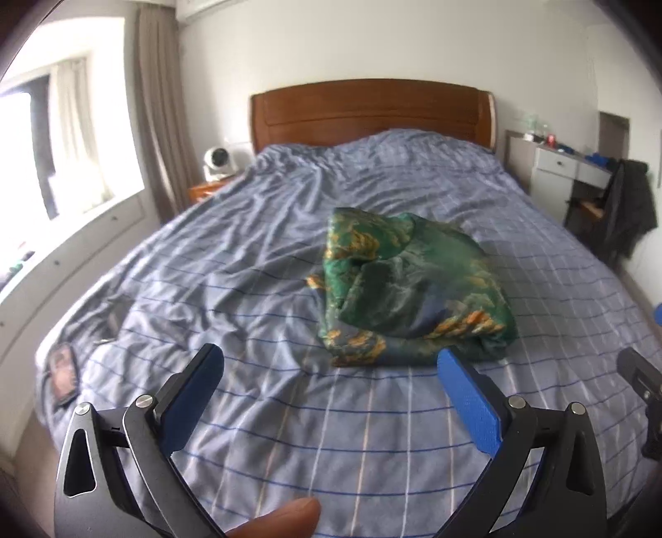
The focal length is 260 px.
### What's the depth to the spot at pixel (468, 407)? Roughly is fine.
approx. 3in

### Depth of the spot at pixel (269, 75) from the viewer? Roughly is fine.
approx. 59in

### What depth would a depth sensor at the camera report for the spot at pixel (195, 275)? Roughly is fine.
approx. 18in

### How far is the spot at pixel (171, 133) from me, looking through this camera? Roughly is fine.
approx. 64in

